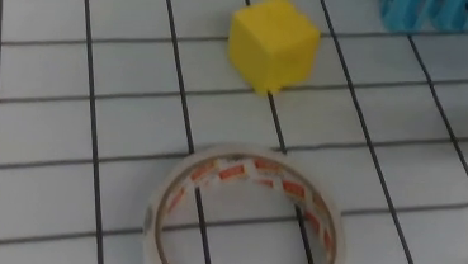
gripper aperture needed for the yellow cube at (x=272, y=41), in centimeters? 5 centimeters
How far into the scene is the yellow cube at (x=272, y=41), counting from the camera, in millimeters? 415 millimeters
